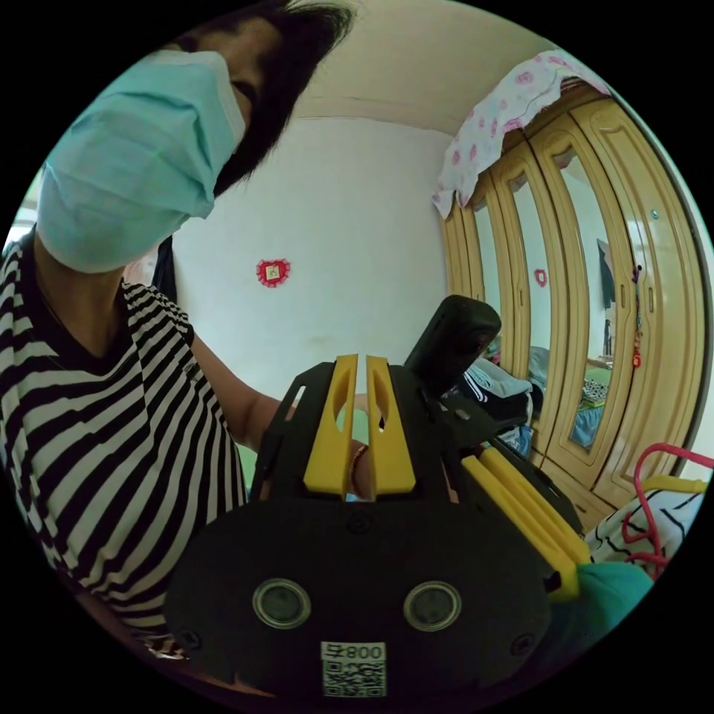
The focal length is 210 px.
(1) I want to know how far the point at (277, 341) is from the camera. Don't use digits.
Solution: One hundred ninety centimetres.
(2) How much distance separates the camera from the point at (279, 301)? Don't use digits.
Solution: One hundred eighty-four centimetres.
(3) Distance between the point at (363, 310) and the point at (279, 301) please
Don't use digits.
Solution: Eighty-one centimetres.
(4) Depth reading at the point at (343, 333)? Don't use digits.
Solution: One hundred ninety-nine centimetres.
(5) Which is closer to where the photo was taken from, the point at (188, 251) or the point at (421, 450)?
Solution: The point at (421, 450).
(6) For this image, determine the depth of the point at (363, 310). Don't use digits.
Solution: One hundred ninety-eight centimetres.
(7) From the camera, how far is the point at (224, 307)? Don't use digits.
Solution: One hundred seventy-six centimetres.
